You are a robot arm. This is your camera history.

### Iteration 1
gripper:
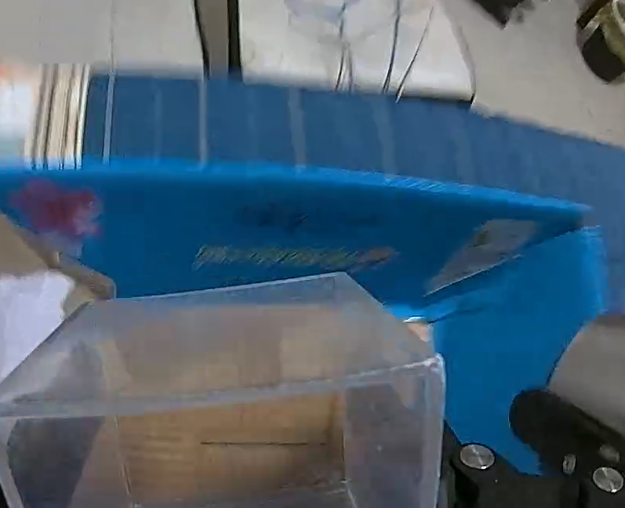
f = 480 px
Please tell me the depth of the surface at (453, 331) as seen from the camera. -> 31.5 centimeters
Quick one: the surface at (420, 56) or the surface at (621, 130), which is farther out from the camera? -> the surface at (621, 130)
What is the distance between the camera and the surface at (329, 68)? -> 72.3 centimeters

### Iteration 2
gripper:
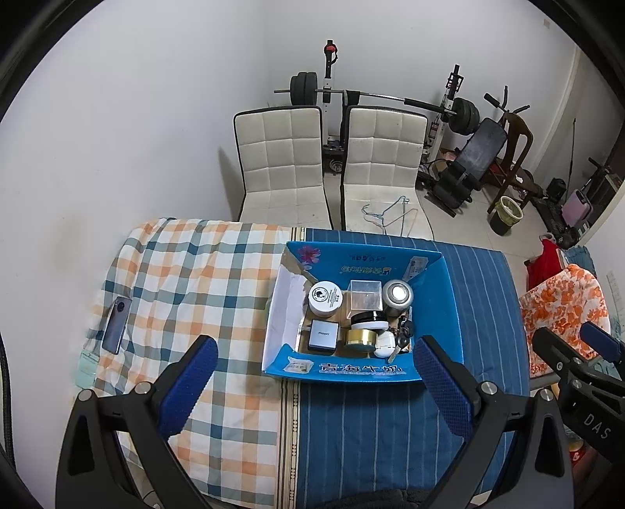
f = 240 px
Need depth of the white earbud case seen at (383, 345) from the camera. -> 44.1 centimeters
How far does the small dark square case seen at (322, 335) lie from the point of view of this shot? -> 44.8 centimeters
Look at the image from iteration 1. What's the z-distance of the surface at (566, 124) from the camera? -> 143.0 centimeters
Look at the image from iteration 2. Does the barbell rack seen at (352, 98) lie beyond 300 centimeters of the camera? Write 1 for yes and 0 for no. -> 0
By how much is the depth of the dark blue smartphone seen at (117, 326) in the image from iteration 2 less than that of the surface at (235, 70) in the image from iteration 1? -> 22.1 centimeters
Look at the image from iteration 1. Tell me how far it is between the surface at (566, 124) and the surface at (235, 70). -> 124.4 centimeters
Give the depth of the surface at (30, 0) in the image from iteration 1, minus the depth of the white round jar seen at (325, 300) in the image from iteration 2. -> 17.8 centimeters
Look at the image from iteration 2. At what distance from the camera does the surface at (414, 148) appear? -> 101.0 centimeters
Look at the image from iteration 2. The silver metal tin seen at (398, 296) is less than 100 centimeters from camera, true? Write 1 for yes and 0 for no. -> 1
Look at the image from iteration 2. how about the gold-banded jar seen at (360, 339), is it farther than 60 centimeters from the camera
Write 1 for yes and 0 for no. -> 0
